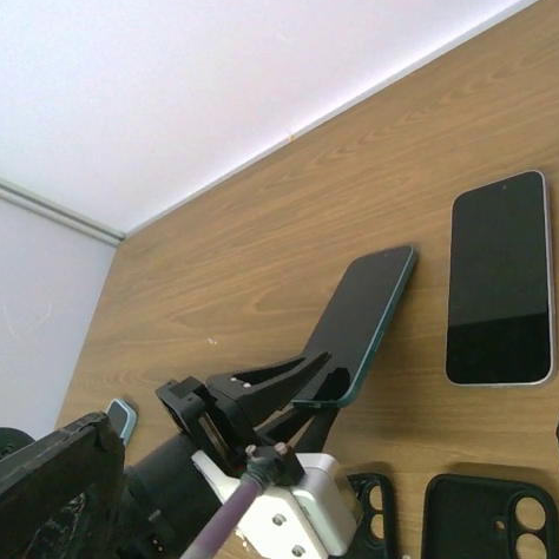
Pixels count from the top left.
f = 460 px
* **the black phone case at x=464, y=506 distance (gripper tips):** 21.2 cm.
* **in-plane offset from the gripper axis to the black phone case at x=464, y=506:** Right 7.2 cm and down 16.6 cm.
